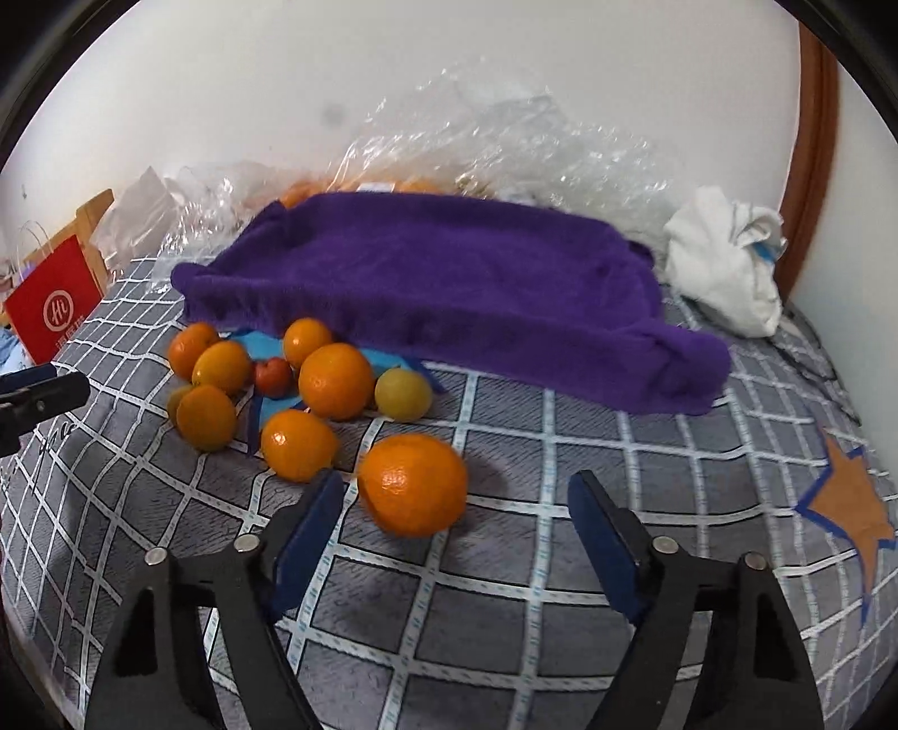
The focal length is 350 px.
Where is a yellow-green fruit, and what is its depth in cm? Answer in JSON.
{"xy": [403, 396], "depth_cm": 15.9}
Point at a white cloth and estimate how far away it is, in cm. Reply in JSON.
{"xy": [724, 249], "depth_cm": 21.8}
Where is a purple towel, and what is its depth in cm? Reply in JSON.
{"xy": [531, 295], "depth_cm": 24.7}
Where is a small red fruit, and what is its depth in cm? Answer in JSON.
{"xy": [273, 376], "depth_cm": 17.1}
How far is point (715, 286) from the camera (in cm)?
22.5
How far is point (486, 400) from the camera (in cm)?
18.2
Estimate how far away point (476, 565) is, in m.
0.121
